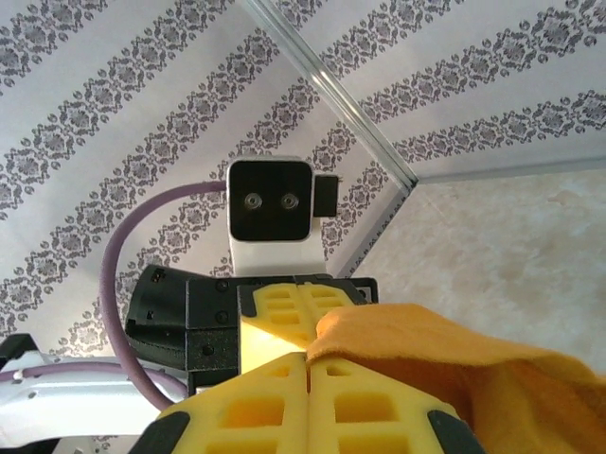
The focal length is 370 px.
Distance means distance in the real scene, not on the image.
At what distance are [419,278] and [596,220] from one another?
27.2 cm

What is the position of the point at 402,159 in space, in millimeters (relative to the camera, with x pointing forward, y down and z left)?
(928, -179, -248)

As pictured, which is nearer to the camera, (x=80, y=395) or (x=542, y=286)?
(x=80, y=395)

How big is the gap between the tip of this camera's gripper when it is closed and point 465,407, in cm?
4.6

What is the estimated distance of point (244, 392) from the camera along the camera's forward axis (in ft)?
0.233

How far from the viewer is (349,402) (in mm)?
71

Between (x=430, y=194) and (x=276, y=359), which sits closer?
(x=276, y=359)

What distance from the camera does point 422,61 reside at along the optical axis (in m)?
0.658

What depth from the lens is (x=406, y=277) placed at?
2.289 feet

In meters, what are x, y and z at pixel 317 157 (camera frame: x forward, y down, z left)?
(0.871, -0.172, -0.034)

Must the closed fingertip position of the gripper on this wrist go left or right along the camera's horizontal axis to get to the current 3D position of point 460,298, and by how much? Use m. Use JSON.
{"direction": "right", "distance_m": 0.242}

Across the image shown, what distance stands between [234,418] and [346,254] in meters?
0.849

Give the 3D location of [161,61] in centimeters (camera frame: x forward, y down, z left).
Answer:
(71.4, -32.9, 27.4)

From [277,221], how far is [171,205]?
0.604m

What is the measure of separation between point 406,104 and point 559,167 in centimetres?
30.6

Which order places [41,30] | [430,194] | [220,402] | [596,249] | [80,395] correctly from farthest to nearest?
[430,194] > [41,30] > [596,249] > [80,395] > [220,402]

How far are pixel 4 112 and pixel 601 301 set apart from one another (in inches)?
35.63

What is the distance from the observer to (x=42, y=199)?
645 mm

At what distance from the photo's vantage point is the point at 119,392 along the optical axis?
0.954ft

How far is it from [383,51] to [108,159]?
551 millimetres

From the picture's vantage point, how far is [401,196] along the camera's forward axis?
941 mm

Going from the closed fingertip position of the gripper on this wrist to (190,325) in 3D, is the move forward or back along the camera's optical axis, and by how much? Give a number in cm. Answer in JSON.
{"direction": "forward", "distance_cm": 8.2}

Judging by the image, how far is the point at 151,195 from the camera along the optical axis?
2.368 feet

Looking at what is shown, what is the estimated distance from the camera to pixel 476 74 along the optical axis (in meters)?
0.609

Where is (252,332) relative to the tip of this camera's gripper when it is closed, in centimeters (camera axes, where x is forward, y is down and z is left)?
(3.1, -0.2, 1.8)

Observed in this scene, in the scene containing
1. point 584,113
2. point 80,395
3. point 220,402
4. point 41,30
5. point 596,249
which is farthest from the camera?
point 41,30

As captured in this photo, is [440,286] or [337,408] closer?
[337,408]
